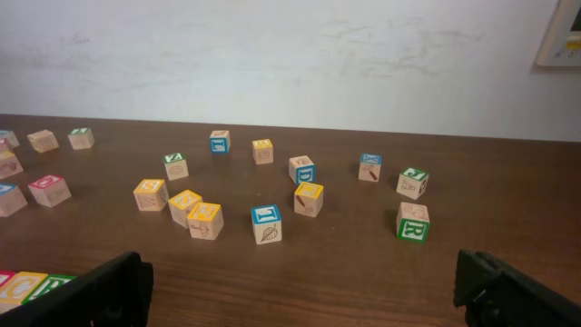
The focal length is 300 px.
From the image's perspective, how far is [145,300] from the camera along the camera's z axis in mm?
90

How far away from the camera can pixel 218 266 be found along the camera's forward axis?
31.0 cm

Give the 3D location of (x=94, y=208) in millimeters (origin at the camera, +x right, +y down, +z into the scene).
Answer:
(-263, 62, 397)

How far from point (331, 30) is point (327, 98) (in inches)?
5.02

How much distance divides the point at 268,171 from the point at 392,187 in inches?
7.59

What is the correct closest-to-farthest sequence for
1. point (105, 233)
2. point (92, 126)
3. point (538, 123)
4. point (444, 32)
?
point (105, 233) < point (444, 32) < point (538, 123) < point (92, 126)

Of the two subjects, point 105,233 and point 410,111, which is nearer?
point 105,233

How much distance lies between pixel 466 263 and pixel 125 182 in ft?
1.562

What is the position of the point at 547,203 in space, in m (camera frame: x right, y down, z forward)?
(0.356, 0.055, 0.400)

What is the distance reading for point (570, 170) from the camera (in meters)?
0.474

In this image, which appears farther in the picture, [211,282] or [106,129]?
[106,129]

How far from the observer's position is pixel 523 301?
66 mm

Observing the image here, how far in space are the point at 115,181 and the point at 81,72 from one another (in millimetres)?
353

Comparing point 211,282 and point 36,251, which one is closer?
point 211,282

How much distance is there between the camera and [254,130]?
0.625 m

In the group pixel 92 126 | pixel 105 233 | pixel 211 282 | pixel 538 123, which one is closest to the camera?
pixel 211 282

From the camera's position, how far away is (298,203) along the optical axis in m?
0.379

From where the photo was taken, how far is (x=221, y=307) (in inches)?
10.56

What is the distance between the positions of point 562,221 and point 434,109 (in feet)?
0.924

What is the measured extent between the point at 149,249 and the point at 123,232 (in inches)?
1.94

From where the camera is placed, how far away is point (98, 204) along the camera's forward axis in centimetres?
40.3

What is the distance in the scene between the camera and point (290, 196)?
41.7cm

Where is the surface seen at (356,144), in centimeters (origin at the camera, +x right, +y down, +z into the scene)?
(13.0, -3.4, 56.0)
